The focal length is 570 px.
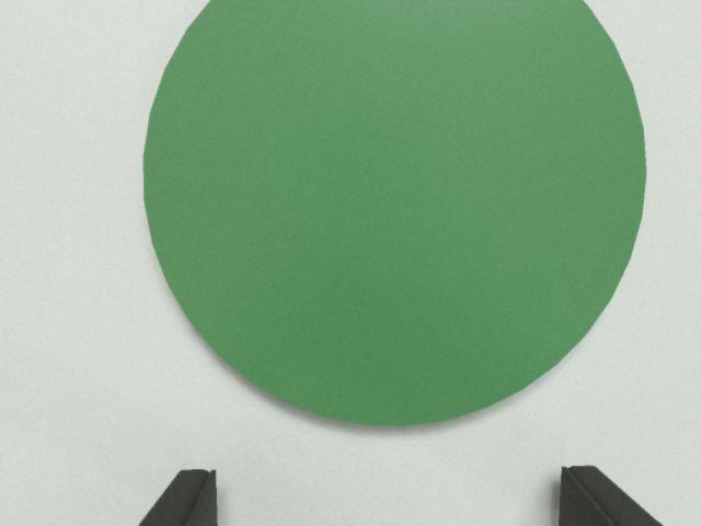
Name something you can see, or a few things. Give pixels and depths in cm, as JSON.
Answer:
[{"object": "coaster", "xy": [394, 195], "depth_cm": 10.5}]

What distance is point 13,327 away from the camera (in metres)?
0.112

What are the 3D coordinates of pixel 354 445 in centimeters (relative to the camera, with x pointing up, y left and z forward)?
(-3.7, -0.1, 11.6)

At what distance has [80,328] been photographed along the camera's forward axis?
0.368 feet

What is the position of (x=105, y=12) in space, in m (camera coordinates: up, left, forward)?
(0.046, 0.045, 0.104)

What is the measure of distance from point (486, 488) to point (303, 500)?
0.038m

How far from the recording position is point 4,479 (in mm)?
117

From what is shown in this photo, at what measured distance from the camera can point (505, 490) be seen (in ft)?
0.384

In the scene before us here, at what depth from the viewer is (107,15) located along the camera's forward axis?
104 millimetres

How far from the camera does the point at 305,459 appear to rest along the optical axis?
116mm

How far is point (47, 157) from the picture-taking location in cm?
10.8

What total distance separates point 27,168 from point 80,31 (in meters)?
0.027

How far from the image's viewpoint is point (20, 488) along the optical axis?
11.7 centimetres

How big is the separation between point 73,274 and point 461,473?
0.285ft

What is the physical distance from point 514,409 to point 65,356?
90 mm
